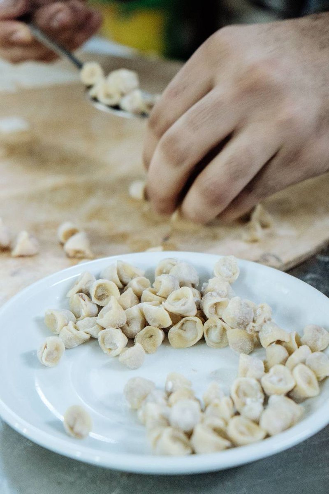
What's the 3D distance the metal spoon at (79, 66) to the spoon handle at (49, 41)? [cm] -> 3.0
